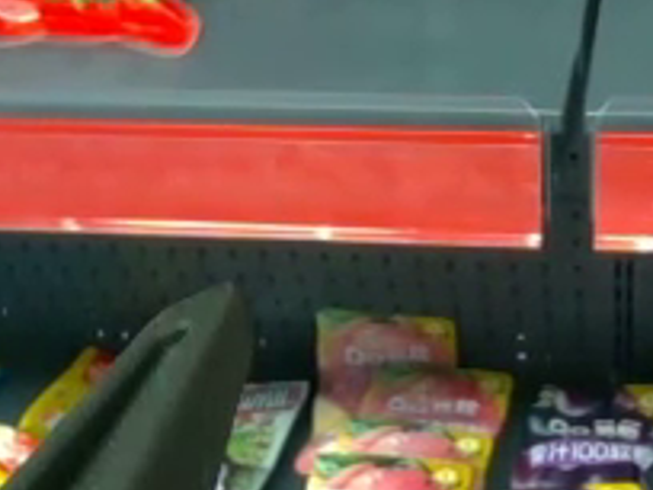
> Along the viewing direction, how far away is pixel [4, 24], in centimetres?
46.9 cm, roughly.
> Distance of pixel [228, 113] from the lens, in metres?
0.392 m or so.
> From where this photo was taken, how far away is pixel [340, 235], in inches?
Close to 15.1 in.
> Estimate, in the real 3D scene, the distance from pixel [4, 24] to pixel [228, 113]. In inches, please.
The distance is about 4.9 in.
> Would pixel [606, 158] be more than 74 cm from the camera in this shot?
No.
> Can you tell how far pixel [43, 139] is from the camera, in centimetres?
41.7 cm.
